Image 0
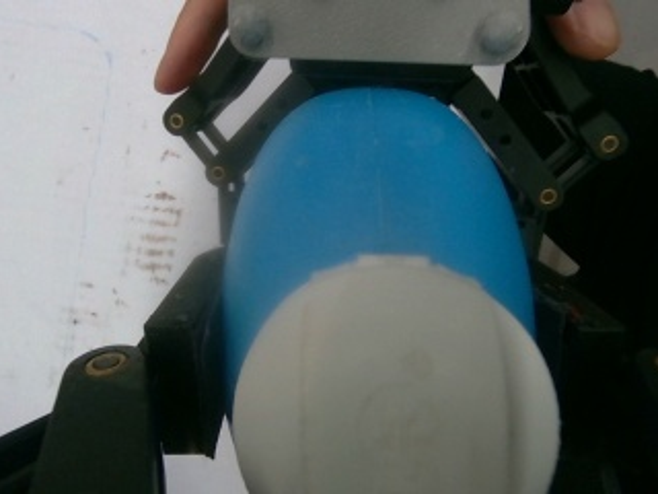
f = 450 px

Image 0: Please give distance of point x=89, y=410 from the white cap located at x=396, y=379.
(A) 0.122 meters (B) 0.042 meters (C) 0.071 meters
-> (B) 0.042 meters
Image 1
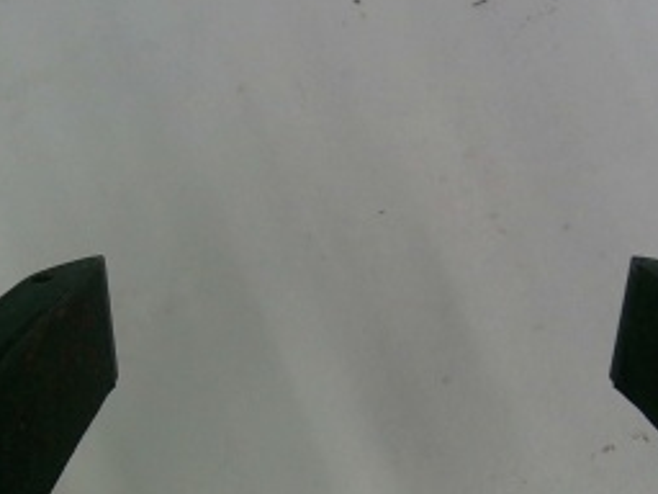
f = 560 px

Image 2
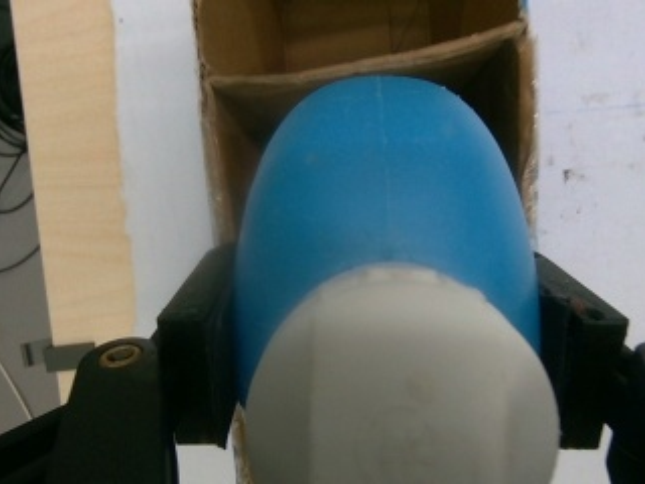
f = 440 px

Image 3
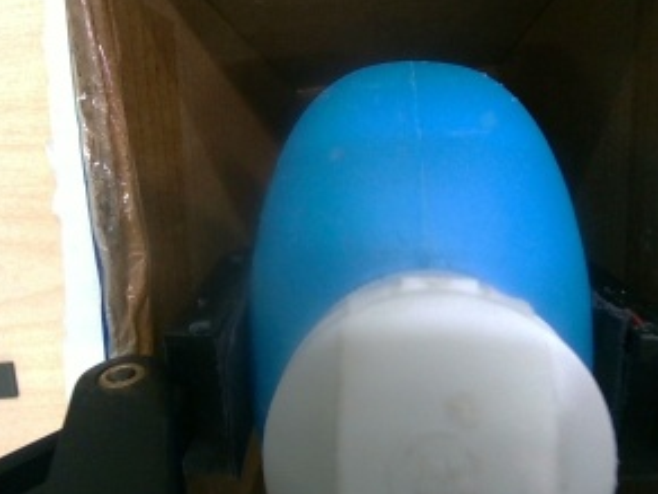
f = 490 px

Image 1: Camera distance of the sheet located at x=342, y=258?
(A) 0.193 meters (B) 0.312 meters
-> (A) 0.193 meters
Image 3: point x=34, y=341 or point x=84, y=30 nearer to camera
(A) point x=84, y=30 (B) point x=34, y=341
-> (A) point x=84, y=30
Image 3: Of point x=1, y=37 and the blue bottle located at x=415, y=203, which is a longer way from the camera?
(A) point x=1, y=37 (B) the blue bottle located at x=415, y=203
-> (A) point x=1, y=37
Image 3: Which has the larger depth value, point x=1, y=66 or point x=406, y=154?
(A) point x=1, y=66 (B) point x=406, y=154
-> (A) point x=1, y=66
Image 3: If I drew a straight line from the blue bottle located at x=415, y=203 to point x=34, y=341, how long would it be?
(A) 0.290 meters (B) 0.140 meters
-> (A) 0.290 meters
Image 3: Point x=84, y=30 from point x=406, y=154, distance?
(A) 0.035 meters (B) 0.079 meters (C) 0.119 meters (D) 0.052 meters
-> (D) 0.052 meters
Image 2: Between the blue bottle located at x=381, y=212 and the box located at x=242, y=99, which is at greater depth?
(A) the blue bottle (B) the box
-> (B) the box
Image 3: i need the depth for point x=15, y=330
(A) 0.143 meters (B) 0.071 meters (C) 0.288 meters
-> (C) 0.288 meters
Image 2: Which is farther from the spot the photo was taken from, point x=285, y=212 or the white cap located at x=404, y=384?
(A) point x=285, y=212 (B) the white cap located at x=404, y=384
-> (A) point x=285, y=212
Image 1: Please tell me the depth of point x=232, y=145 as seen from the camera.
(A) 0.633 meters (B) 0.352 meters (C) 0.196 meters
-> (C) 0.196 meters
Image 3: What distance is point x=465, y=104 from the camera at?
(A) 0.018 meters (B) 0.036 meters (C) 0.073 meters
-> (C) 0.073 meters
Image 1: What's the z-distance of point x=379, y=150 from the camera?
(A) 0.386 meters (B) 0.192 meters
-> (B) 0.192 meters
